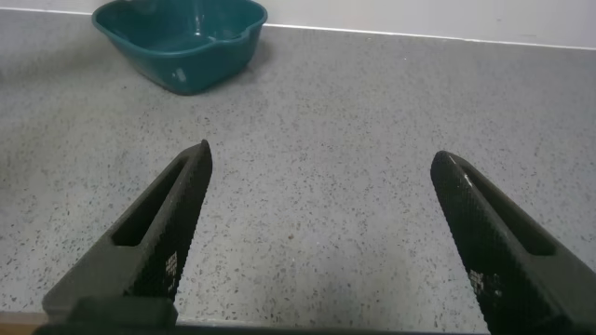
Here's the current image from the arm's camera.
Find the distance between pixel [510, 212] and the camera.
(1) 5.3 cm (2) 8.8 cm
(2) 8.8 cm
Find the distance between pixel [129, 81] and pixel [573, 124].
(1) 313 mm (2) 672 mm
(2) 672 mm
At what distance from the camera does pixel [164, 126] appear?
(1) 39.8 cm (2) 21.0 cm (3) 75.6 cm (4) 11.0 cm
(1) 39.8 cm
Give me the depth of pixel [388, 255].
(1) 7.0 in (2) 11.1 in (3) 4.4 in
(2) 11.1 in
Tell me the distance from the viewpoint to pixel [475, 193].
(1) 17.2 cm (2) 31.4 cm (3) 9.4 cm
(3) 9.4 cm
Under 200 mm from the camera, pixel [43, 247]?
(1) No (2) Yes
(1) No
